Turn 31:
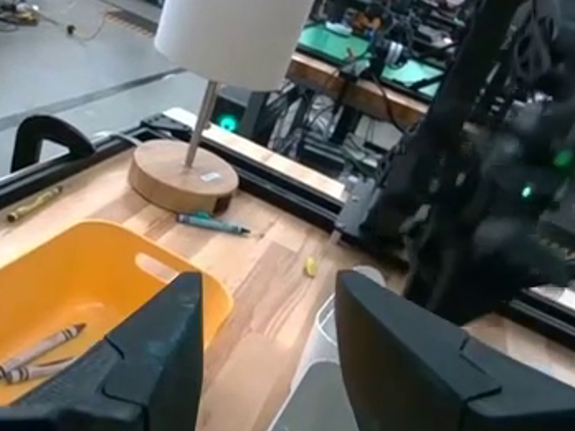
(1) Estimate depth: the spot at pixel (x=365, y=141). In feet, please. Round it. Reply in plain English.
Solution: Close to 10 feet.
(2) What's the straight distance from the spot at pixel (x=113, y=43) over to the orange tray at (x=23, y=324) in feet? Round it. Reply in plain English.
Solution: Close to 13 feet.
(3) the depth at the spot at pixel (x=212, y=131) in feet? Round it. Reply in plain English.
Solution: The camera is 3 feet from the spot at pixel (x=212, y=131).
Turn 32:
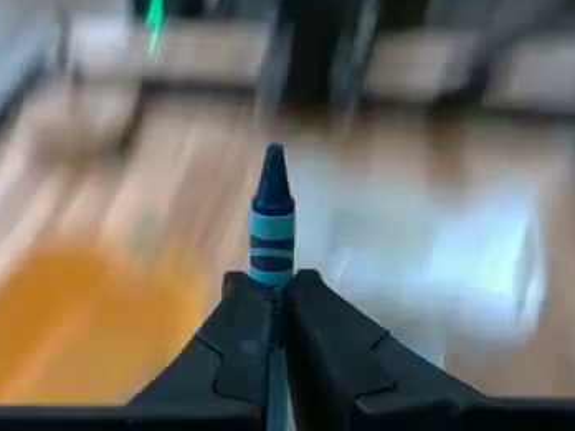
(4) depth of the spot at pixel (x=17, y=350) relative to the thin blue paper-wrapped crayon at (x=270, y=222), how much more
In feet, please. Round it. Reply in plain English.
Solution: By about 1 foot.
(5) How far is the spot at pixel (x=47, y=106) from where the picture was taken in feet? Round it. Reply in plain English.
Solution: About 2 feet.
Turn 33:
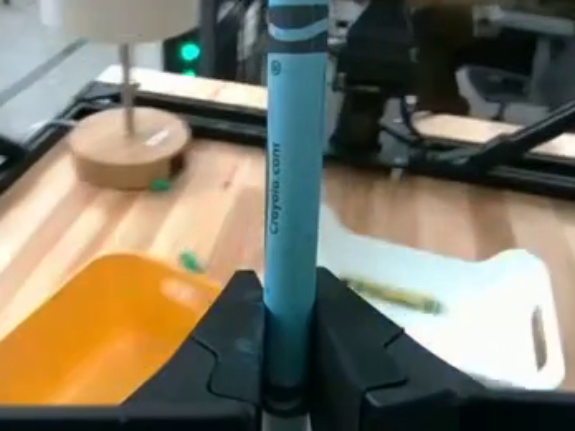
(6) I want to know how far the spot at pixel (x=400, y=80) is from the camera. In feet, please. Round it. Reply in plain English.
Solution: 2 feet, roughly.
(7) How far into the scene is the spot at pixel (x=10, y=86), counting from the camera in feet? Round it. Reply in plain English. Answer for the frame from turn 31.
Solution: Somewhere near 9 feet.
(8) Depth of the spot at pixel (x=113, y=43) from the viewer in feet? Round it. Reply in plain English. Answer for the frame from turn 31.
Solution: 13 feet from the camera.
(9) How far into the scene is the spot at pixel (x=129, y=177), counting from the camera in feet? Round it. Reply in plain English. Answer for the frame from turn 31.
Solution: It's 2 feet away.
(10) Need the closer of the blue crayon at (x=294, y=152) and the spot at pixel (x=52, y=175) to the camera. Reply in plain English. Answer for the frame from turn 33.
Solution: Pretty sure it's the blue crayon at (x=294, y=152).
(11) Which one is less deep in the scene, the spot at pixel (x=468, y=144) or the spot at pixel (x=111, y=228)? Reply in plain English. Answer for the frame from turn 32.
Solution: Looks like the spot at pixel (x=111, y=228).
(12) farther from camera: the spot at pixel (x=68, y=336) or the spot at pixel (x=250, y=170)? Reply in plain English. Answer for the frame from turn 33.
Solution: My answer is the spot at pixel (x=250, y=170).
